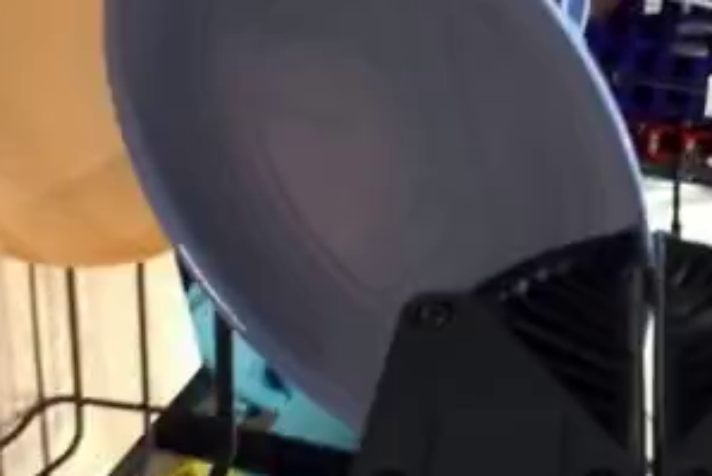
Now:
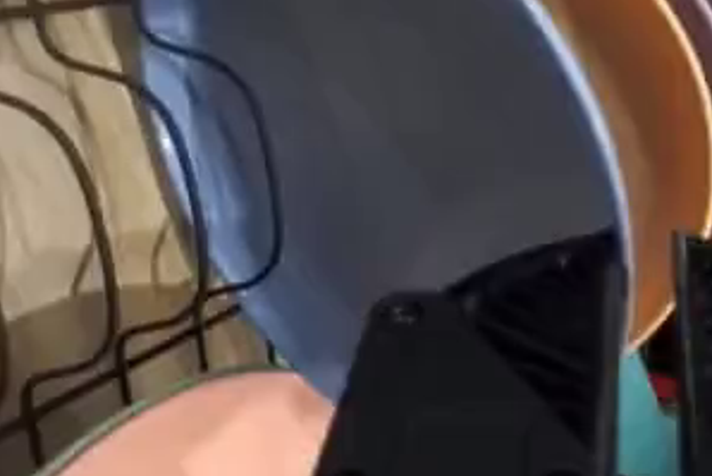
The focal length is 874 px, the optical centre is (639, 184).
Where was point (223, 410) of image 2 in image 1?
out of view
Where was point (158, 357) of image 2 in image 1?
out of view
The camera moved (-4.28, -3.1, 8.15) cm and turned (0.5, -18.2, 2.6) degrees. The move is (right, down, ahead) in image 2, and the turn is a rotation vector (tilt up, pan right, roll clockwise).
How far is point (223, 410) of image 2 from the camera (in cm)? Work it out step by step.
In image 1: out of view, so can't triangulate
Depth by eye ≈ 27.8 cm
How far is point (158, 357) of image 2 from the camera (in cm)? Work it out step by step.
In image 1: out of view, so can't triangulate
Depth by eye ≈ 29.1 cm
